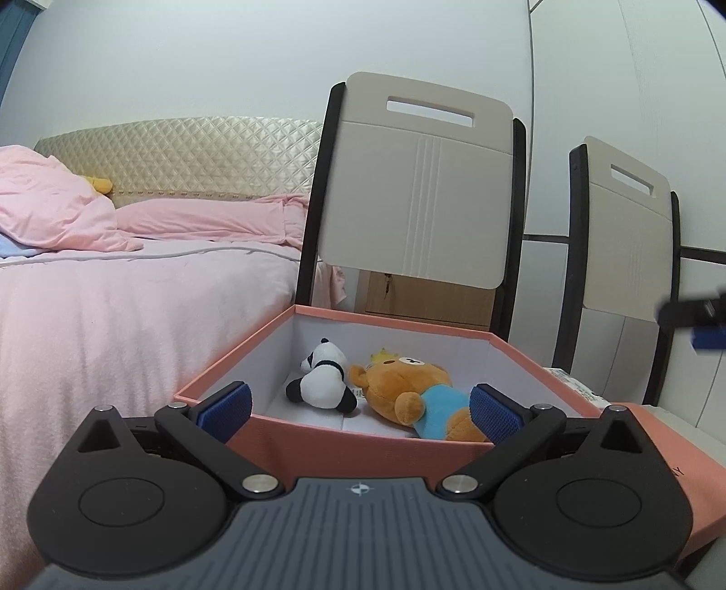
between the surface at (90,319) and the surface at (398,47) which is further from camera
The surface at (398,47)
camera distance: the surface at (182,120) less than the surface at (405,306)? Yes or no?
No
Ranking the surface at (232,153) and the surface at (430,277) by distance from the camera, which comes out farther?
The surface at (232,153)
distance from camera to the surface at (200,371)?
About 204 millimeters
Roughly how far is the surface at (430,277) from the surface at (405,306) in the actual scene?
About 455 millimeters
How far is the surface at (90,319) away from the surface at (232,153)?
About 1224 millimeters
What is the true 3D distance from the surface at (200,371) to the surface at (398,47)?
About 1567 millimeters
